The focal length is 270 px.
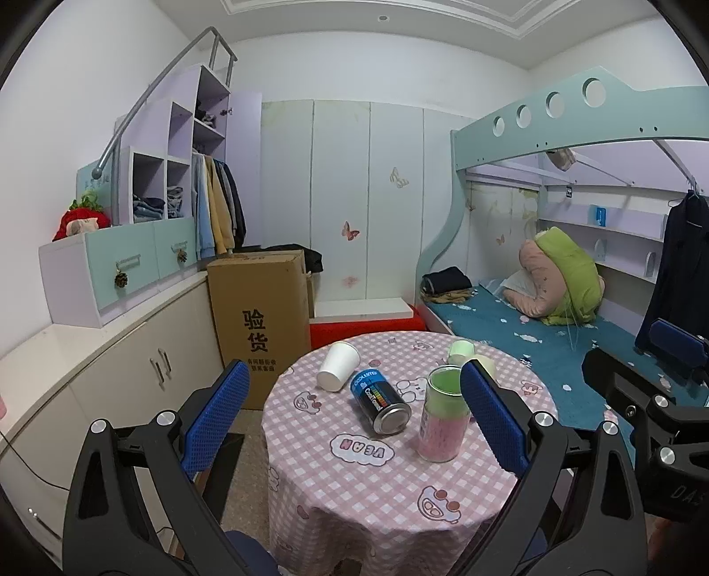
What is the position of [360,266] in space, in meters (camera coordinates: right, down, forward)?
(0.042, -0.133, 1.913)

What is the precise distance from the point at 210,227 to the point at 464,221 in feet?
5.564

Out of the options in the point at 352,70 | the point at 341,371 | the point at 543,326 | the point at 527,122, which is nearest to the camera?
the point at 341,371

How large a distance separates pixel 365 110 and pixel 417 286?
4.353 feet

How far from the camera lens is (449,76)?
62.61 inches

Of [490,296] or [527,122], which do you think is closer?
[527,122]

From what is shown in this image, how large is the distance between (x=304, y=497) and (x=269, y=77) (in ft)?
7.272

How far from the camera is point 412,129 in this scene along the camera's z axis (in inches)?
66.42

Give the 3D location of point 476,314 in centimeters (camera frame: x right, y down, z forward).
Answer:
(73.5, 18.1, 153.1)

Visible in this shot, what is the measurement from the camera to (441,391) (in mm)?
288

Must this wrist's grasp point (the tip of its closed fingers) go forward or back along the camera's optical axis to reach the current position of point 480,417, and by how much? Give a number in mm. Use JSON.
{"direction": "back", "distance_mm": 45}

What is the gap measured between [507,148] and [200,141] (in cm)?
183.8

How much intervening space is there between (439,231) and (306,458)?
5.994 feet

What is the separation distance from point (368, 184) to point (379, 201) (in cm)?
14.3

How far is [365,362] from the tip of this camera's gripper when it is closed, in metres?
0.487

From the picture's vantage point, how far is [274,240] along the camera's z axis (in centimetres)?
179.6

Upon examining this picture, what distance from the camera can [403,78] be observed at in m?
1.580

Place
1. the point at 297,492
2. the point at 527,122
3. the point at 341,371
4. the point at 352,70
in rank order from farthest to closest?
1. the point at 352,70
2. the point at 527,122
3. the point at 341,371
4. the point at 297,492

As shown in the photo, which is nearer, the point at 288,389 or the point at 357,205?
the point at 288,389

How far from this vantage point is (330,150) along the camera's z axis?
1680 mm

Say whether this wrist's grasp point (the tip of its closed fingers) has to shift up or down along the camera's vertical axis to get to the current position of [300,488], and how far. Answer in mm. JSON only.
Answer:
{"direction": "down", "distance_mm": 231}

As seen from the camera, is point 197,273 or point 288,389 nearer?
point 288,389

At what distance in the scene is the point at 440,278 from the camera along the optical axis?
1.764 m

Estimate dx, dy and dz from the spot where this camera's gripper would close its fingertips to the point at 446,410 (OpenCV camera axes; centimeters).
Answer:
(11.0, 11.6, 15.8)

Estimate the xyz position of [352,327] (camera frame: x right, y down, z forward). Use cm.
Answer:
(-1.5, 25.0, 160.1)

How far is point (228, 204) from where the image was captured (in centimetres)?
141.8

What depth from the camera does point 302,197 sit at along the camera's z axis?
5.724 feet
